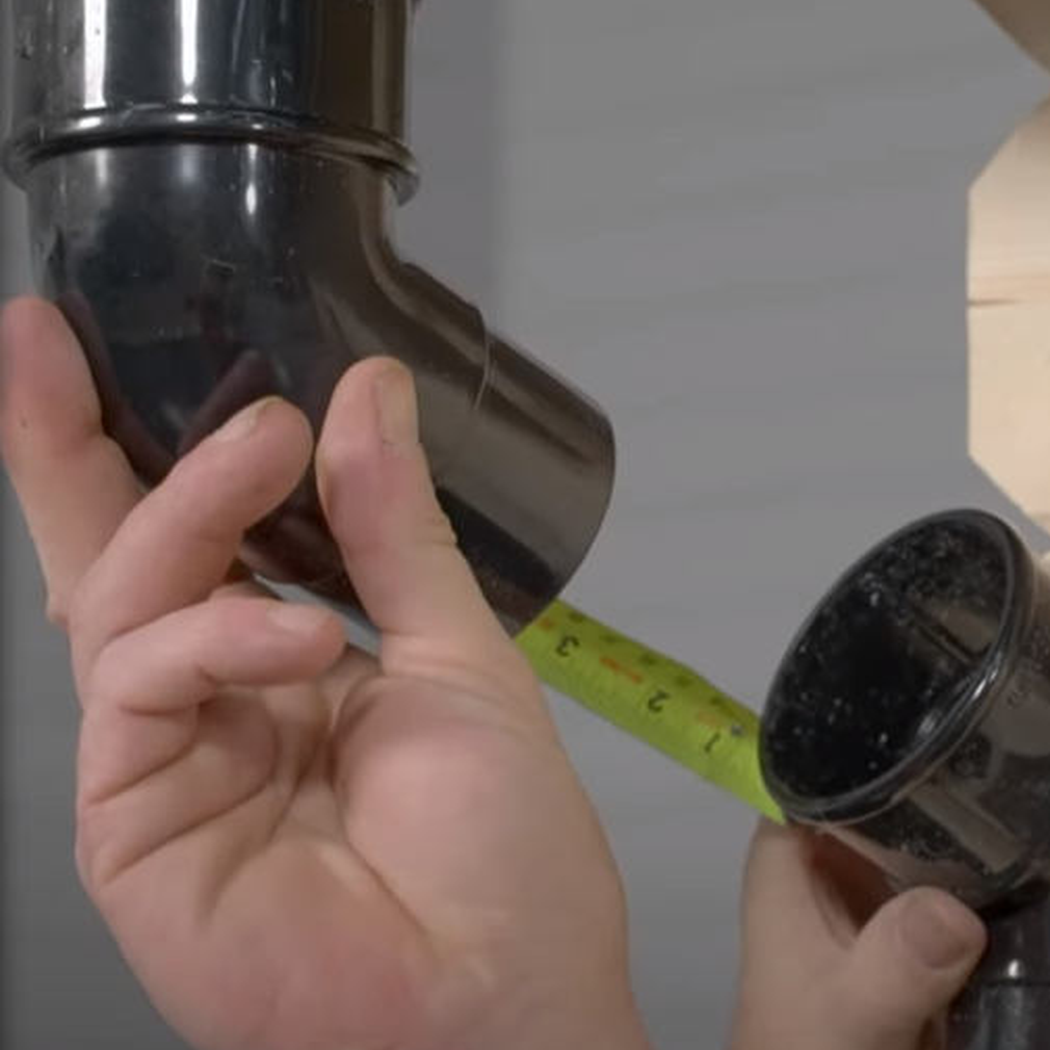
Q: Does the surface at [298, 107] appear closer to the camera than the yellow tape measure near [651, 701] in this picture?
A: yes
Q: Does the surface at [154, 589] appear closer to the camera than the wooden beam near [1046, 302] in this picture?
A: yes
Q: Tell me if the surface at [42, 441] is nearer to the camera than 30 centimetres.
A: no
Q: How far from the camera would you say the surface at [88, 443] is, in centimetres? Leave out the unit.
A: 68.3
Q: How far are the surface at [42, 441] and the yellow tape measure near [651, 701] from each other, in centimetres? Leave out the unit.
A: 23.1
